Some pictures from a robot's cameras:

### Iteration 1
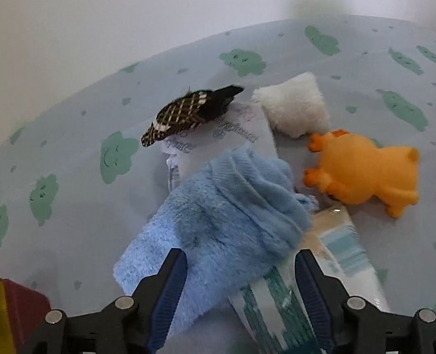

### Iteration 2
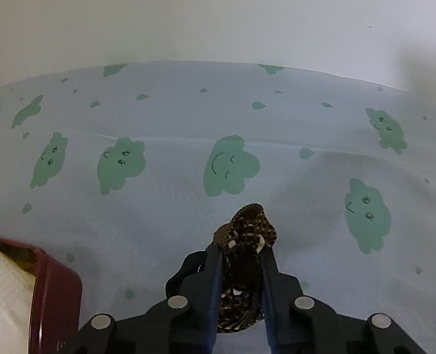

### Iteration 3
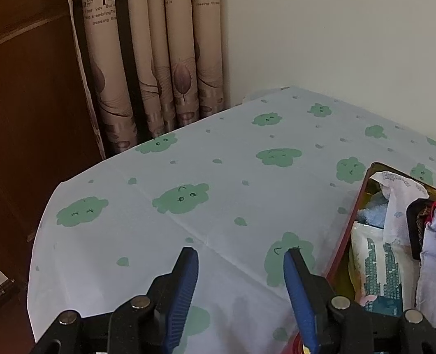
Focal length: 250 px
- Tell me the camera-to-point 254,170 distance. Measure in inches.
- 12.7 in.
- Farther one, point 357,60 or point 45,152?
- Point 45,152.
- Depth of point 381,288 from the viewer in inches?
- 5.3 in.
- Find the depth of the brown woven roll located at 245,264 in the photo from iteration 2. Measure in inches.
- 4.3 in.
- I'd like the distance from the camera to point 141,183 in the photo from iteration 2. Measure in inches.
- 8.0 in.
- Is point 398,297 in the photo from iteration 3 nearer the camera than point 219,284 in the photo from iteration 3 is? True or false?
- True.
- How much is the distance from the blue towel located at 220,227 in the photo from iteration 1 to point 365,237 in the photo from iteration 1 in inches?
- 4.3 in.
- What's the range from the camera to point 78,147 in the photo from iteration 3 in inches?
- 21.8 in.
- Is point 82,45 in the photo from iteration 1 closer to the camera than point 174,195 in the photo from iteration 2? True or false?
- False.
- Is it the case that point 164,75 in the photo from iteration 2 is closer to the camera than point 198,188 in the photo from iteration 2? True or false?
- False.
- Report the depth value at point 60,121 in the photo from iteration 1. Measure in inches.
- 11.4 in.
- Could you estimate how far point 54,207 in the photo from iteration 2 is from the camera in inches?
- 7.6 in.
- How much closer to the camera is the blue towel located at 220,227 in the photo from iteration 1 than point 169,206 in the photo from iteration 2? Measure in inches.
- 2.5 in.
